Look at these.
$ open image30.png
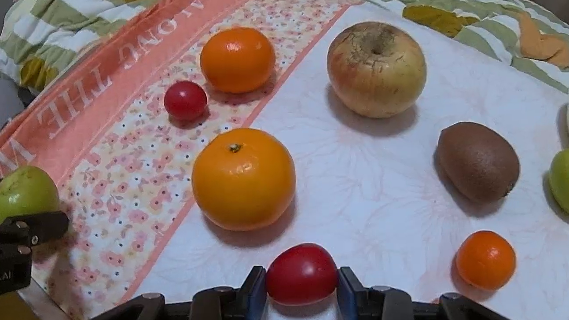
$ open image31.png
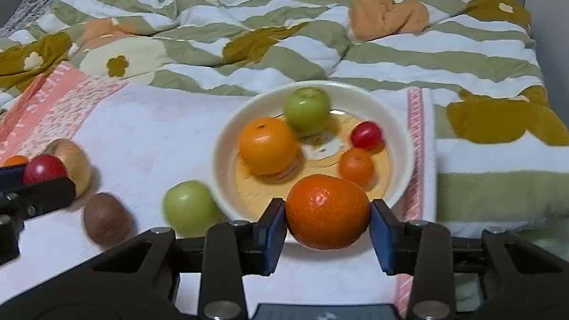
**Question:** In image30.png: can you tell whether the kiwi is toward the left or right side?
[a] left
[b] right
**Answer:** [b]

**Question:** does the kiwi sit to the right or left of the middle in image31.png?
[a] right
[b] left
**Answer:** [b]

